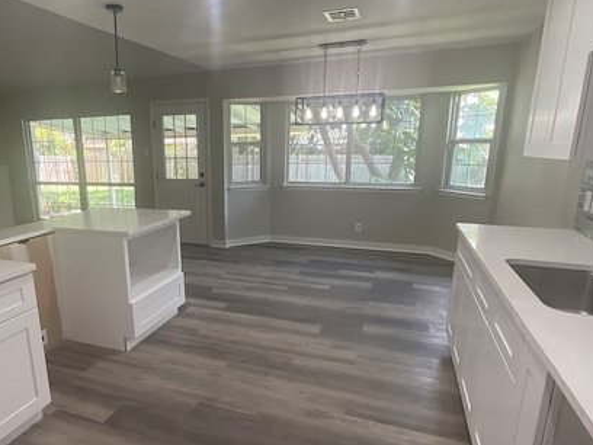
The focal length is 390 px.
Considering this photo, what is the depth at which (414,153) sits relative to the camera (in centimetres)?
544

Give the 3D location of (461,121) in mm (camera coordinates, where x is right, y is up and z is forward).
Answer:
(1876, 1171, 5093)

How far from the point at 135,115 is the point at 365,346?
4.68 metres

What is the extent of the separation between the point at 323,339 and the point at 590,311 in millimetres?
1547

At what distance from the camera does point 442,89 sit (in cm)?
471

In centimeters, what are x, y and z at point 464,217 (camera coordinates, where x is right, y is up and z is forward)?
(192, 3, 504)

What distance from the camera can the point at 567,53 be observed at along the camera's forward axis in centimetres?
215

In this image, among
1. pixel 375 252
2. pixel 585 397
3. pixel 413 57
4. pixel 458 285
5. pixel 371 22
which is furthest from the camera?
pixel 375 252

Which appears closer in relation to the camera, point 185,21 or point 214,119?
point 185,21

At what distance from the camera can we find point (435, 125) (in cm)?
526

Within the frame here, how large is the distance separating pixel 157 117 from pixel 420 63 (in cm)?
344

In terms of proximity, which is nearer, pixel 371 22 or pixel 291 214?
pixel 371 22

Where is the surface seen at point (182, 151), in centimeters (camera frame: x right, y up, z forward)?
(-170, 102, 548)

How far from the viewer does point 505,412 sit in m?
1.45

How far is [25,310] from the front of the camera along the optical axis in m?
1.66

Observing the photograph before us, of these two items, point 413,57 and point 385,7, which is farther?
point 413,57

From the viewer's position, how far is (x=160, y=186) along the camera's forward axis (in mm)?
5622

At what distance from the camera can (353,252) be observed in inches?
215

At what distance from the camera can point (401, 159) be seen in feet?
18.1

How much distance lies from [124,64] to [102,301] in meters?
3.40

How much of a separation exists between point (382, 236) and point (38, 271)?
4.37 metres

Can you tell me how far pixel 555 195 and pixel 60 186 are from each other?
22.2ft

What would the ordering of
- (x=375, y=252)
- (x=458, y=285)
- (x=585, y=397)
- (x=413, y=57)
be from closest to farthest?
(x=585, y=397), (x=458, y=285), (x=413, y=57), (x=375, y=252)
